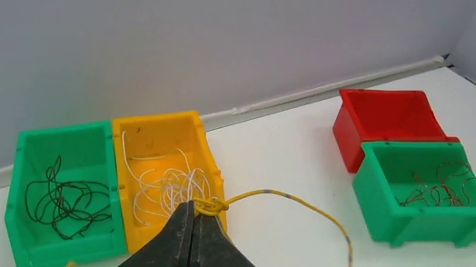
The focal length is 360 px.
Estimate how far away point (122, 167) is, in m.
0.43
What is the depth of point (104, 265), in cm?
42.6
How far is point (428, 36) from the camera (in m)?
0.74
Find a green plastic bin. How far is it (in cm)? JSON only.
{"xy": [84, 146], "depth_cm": 49.3}
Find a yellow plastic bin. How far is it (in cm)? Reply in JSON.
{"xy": [156, 140], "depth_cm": 51.7}
